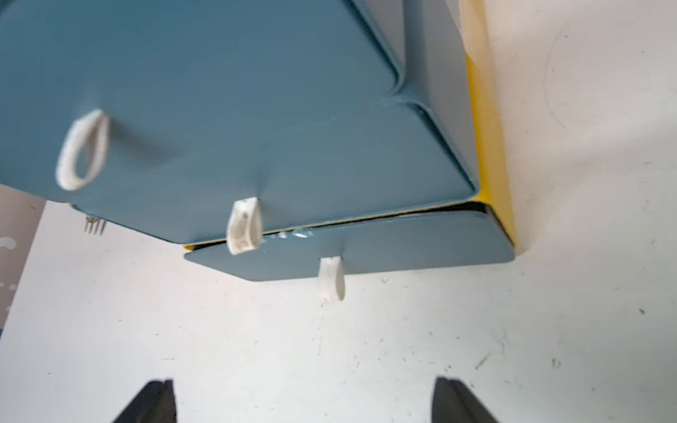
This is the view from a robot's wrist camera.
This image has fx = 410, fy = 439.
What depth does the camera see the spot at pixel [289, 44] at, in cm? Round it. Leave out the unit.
9
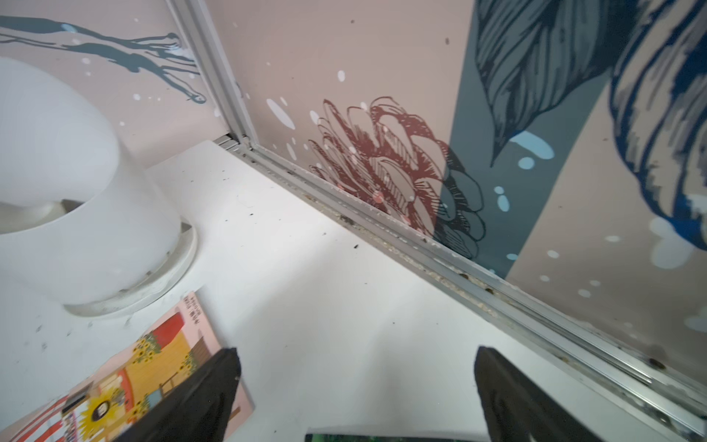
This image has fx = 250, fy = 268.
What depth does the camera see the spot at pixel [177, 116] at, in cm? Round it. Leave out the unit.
47
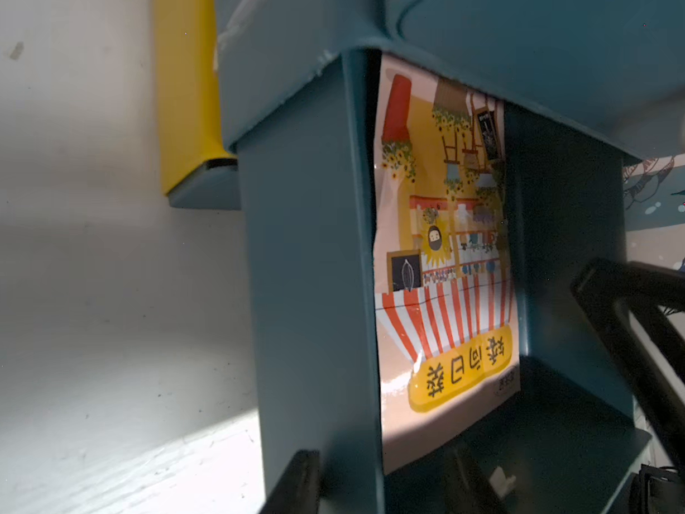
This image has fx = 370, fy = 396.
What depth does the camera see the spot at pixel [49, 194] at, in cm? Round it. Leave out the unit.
16
